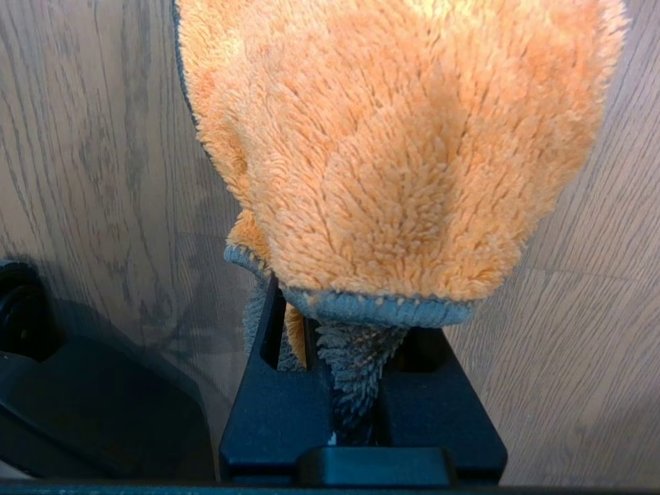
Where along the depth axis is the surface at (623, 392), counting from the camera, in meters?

About 0.547 m.

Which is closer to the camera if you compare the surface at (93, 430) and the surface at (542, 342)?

The surface at (93, 430).

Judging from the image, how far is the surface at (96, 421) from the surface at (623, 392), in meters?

About 0.578 m.

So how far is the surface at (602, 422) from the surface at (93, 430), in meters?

About 0.581 m.

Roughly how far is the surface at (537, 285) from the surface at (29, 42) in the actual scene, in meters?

About 0.544 m.

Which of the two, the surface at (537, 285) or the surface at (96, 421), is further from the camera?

The surface at (537, 285).

